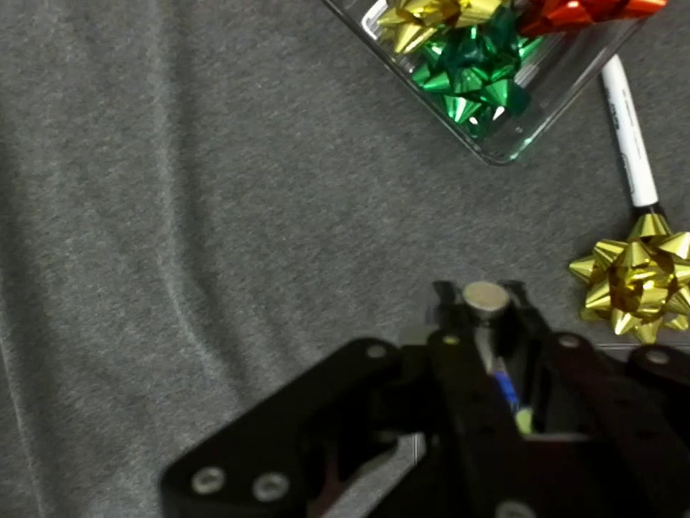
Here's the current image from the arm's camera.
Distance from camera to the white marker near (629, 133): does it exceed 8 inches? yes
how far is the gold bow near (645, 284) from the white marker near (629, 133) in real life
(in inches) about 3 inches
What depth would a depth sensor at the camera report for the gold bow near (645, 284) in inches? about 11 inches
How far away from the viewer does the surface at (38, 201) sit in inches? about 12 inches
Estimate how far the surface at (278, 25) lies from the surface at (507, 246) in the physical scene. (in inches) about 7 inches
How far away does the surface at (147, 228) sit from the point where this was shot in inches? about 12 inches
